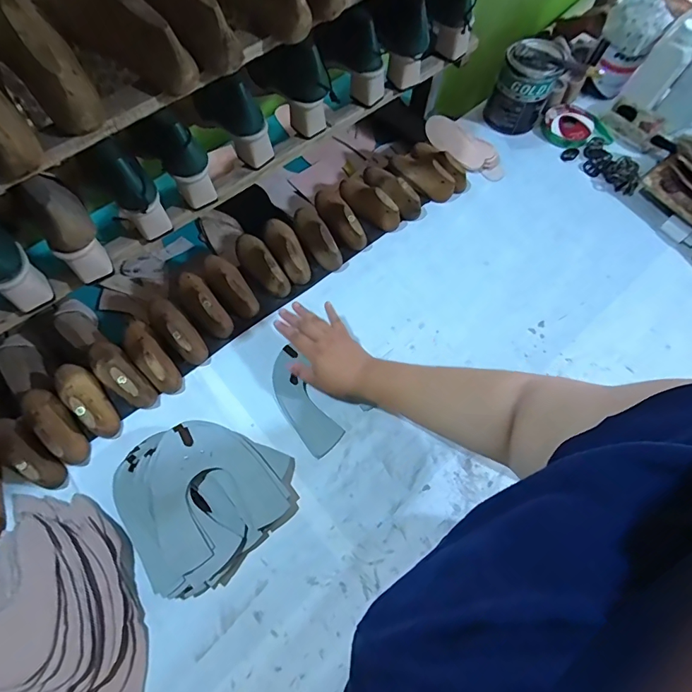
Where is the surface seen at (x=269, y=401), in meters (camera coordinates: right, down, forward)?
(-0.119, 0.086, 0.659)

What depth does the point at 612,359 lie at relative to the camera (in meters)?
0.70

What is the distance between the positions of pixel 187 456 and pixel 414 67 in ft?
2.34

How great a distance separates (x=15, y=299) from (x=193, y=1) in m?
0.42

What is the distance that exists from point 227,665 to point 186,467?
254mm

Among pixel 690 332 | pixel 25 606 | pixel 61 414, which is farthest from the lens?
pixel 690 332

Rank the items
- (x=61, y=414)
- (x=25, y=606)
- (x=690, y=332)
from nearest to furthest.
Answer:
(x=25, y=606) → (x=61, y=414) → (x=690, y=332)

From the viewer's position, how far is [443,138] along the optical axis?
81.8cm

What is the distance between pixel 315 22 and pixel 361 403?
1.667 ft

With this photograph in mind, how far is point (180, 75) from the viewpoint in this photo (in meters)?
0.46

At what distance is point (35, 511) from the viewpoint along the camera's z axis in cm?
58.9

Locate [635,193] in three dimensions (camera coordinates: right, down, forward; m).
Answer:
(0.536, -0.284, 0.790)

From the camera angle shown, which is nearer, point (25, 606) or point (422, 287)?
point (25, 606)

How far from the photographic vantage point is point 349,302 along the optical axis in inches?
28.30

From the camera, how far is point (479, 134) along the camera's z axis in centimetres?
84.6

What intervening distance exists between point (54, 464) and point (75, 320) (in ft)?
0.87

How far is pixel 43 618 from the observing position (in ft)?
1.67

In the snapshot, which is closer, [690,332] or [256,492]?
[256,492]

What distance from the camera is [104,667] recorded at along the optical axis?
0.52 meters

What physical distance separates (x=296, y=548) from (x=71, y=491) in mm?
330

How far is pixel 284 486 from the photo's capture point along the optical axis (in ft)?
1.95

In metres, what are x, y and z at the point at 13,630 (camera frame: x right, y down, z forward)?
(-0.394, 0.337, 0.505)

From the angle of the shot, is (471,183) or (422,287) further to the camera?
(471,183)
